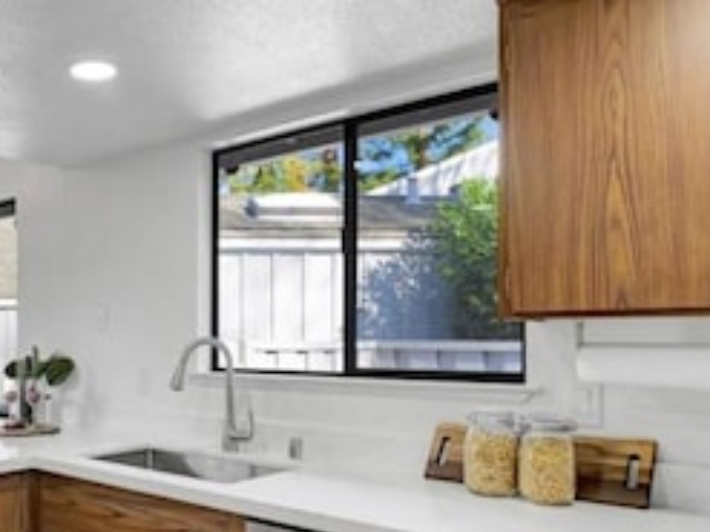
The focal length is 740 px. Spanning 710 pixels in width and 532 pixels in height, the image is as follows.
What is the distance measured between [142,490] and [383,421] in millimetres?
836

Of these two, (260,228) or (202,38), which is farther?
(260,228)

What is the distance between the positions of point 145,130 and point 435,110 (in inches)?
42.0

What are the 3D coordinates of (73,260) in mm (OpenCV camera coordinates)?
(-1364, -35, 3401)

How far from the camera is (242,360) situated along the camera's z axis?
2.95 meters

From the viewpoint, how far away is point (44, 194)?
3548 millimetres

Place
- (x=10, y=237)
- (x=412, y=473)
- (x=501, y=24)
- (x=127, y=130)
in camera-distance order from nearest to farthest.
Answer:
(x=501, y=24), (x=412, y=473), (x=127, y=130), (x=10, y=237)

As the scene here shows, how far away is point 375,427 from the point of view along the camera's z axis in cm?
253

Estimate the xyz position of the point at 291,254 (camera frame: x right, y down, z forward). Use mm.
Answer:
(-269, -38, 2925)

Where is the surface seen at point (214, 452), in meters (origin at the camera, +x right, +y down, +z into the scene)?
(-0.52, 0.69, 2.66)

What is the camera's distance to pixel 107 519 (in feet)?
7.12

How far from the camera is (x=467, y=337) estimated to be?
2.52m

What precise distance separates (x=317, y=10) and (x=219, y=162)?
1.22 metres

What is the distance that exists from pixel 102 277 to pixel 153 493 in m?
1.50

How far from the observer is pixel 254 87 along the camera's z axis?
2.46 metres

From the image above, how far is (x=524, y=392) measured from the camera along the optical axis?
2.30 metres

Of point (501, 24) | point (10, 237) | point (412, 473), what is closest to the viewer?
point (501, 24)

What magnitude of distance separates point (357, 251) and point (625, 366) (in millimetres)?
1019

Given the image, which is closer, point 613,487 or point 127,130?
point 613,487

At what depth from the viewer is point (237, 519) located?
1931mm

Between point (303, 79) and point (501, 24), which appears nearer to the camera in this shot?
point (501, 24)

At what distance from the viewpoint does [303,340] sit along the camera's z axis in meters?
2.85

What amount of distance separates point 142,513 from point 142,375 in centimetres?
108
